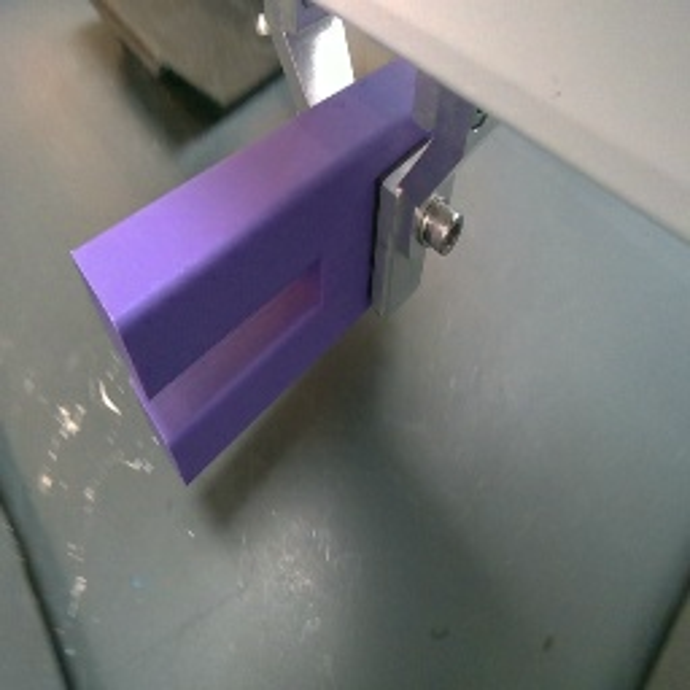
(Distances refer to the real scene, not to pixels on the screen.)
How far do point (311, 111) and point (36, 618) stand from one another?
0.139 m

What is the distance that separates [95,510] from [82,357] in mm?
51

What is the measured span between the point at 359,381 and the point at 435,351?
0.106 ft

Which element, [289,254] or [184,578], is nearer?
[289,254]

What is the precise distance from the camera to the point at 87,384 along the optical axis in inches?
6.59

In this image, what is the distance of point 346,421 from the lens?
0.160 metres

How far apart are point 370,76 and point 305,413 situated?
0.090 m

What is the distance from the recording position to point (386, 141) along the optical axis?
0.385ft

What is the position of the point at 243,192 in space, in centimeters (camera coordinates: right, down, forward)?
(-2.2, -2.8, 10.0)

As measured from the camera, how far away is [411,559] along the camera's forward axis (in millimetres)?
140

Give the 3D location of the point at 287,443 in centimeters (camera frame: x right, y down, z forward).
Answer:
(-1.8, 2.7, 15.7)

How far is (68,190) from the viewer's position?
0.689ft

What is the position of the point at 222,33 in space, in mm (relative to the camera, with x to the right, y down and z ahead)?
(-68, -140, 249)

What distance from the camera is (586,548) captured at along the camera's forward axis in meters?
0.140

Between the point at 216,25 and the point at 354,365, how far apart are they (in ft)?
0.622

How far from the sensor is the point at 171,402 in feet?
0.369

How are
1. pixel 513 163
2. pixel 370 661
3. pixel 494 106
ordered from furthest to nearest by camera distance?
pixel 513 163
pixel 370 661
pixel 494 106

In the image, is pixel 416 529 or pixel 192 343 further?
pixel 416 529

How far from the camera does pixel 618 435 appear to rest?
6.12 inches

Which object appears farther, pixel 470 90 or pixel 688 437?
pixel 688 437

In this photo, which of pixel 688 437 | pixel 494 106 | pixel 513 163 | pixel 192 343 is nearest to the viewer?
pixel 494 106

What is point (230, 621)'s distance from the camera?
134mm

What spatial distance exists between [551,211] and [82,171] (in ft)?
0.768
